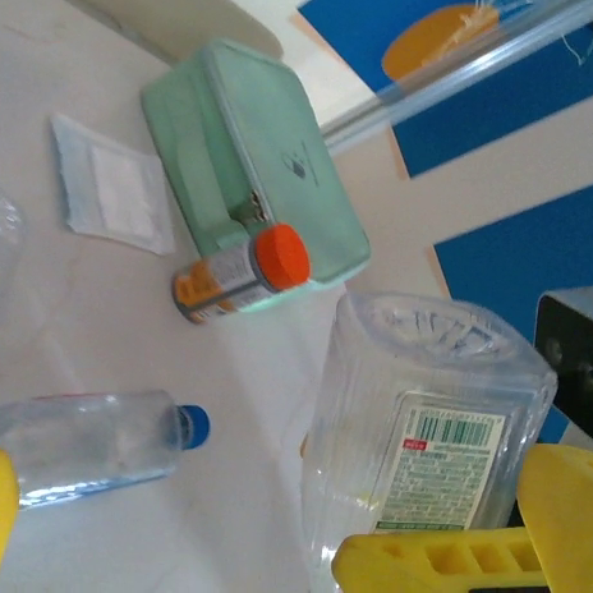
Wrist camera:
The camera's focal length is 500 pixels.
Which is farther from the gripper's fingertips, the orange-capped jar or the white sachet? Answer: The white sachet.
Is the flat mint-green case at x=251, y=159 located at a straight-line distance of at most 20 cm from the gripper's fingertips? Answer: No.
